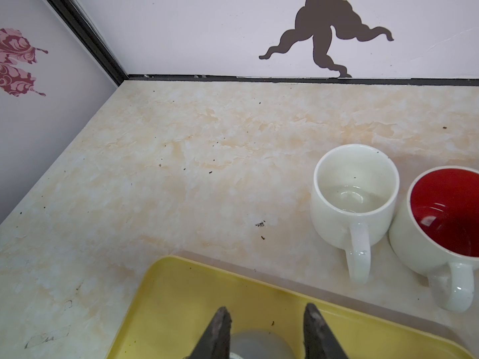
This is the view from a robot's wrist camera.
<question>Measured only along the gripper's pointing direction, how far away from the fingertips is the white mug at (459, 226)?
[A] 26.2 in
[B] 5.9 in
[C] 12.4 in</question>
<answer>B</answer>
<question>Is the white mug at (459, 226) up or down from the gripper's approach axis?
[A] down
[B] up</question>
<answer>A</answer>
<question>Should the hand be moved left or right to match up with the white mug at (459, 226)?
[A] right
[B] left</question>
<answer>A</answer>
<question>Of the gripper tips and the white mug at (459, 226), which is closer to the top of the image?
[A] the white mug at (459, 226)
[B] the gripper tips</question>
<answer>A</answer>
